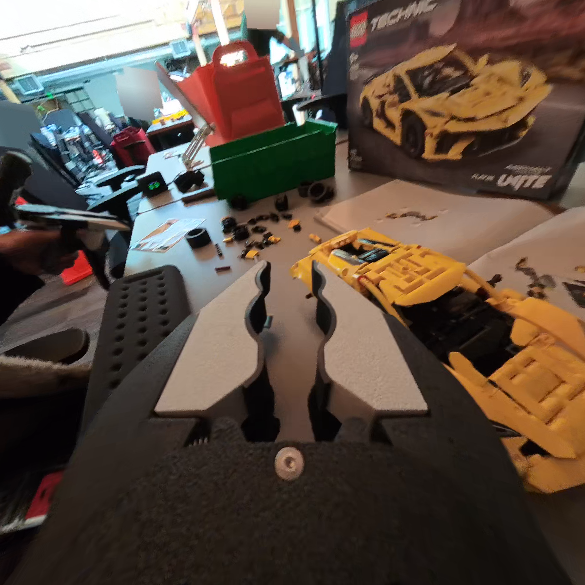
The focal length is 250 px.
1. Range to the surface at <81, 89>?
about 472.5cm
2. Estimate the camera's range to the surface at <207, 177>.
about 84.5cm
3. What's the 3D distance the surface at <174, 172> to the surface at <407, 75>?
about 91.8cm
4. What's the camera's distance to the surface at <407, 75>?
about 40.7cm
